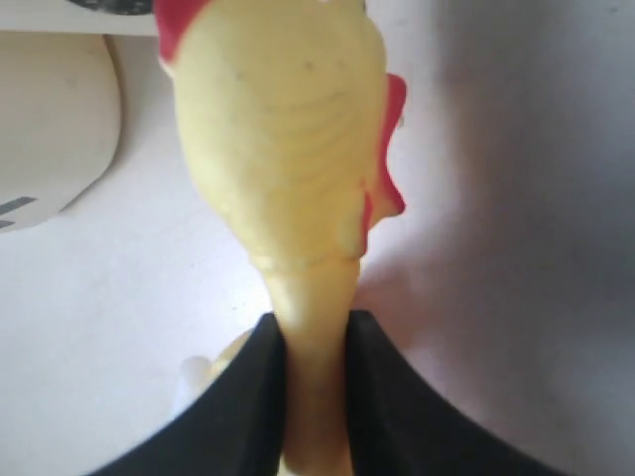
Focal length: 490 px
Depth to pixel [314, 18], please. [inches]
3.6 inches
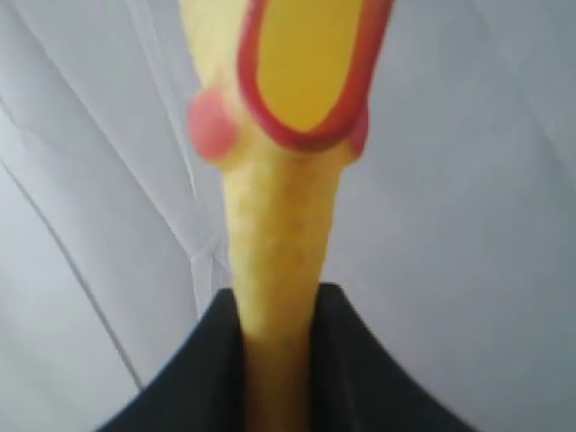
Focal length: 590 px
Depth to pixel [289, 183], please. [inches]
3.3 inches
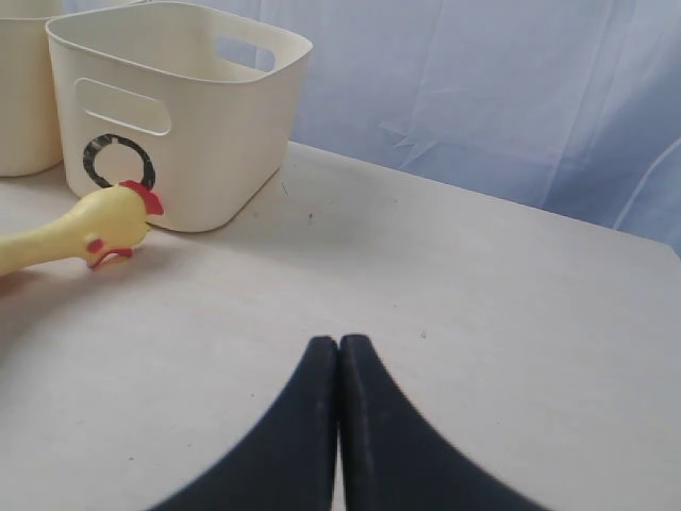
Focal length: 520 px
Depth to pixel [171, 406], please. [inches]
12.1 inches
